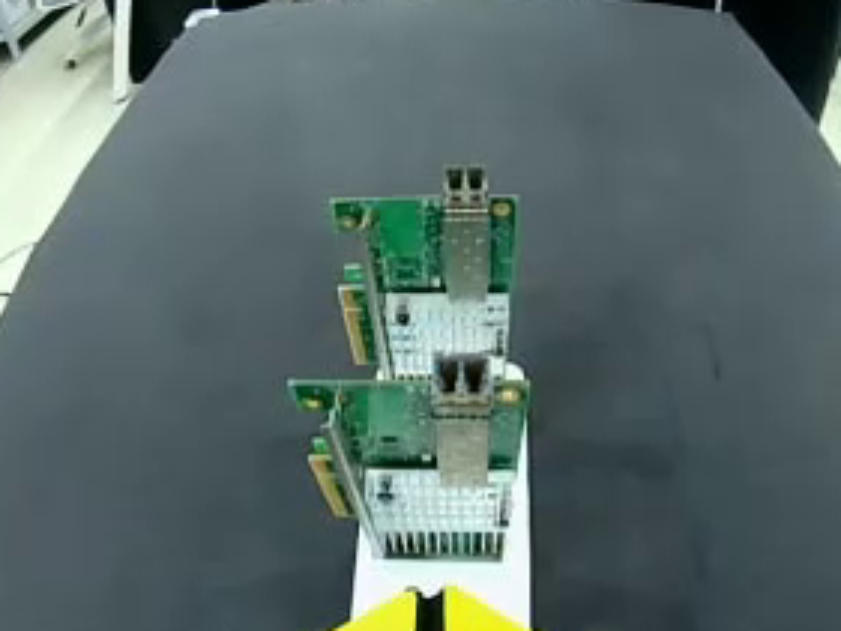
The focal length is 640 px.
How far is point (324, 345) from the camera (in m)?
0.36
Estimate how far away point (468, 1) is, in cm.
63.7
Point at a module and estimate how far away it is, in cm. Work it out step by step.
Pixel: (432, 285)
Endpoints: (344, 279), (514, 266)
Span in the image = sqrt((514 - 344)^2 + (279 - 266)^2) = 170 px
True span ≈ 6.5 cm
Depth = focal length * true span / span in the image = 640 * 6.5 / 170 = 24.5 cm
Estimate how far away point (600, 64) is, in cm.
54.1
